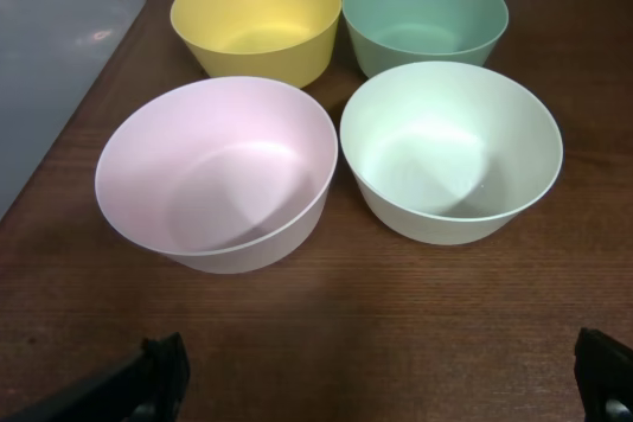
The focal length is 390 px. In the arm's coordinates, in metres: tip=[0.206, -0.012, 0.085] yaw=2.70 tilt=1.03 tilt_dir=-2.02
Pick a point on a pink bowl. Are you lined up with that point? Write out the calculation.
Pink bowl: pixel (216, 172)
Where the gripper would land if lowered straight down: (367, 409)
Gap right in the image ~ -0.098 m
Gap up in the image ~ 0.133 m
Image right, in the arm's axes = (cos(yaw), sin(yaw)) = (cos(2.70), sin(2.70)) = (-0.904, 0.427)
Image up, in the arm's axes = (-sin(yaw), cos(yaw)) = (-0.427, -0.904)
Move = gap right * image right + gap up * image up = -0.098 * (-0.904, 0.427) + 0.133 * (-0.427, -0.904) = (0.032, -0.162) m
New position = tip + move = (0.206, -0.012) + (0.032, -0.162) = (0.238, -0.174) m
Distance to move = sqrt(0.032**2 + (-0.162)**2) = 0.165 m
Lined up (within 0.02 m)? 0.165 >= 0.02, so no
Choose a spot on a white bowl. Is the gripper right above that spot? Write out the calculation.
White bowl: pixel (453, 149)
Where the gripper would land if lowered straight down: (367, 409)
Gap right in the image ~ 0.056 m
Gap up in the image ~ 0.158 m
Image right, in the arm's axes = (cos(yaw), sin(yaw)) = (cos(2.70), sin(2.70)) = (-0.904, 0.427)
Image up, in the arm's axes = (-sin(yaw), cos(yaw)) = (-0.427, -0.904)
Move = gap right * image right + gap up * image up = 0.056 * (-0.904, 0.427) + 0.158 * (-0.427, -0.904) = (-0.118, -0.119) m
New position = tip + move = (0.206, -0.012) + (-0.118, -0.119) = (0.088, -0.131) m
Distance to move = sqrt((-0.118)**2 + (-0.119)**2) = 0.168 m
Lined up (within 0.02 m)? 0.168 >= 0.02, so no
